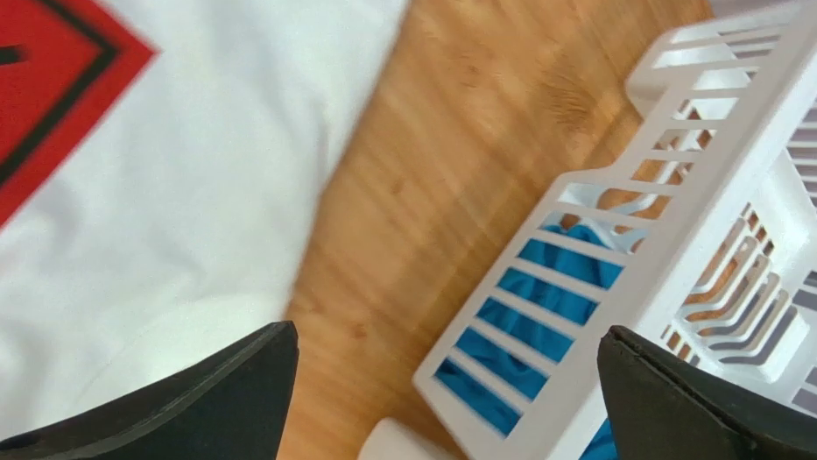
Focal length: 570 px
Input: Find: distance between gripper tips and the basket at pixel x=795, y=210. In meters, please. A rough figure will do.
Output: The basket at pixel x=795, y=210 is 0.44 m away.
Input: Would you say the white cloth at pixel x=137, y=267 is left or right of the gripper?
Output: Hmm, left.
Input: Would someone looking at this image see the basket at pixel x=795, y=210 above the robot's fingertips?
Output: Yes.
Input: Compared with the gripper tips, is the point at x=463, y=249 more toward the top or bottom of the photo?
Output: The point at x=463, y=249 is nearer the top of the photo than the gripper tips.
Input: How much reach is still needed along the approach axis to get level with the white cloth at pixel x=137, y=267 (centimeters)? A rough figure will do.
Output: It's 8 cm.
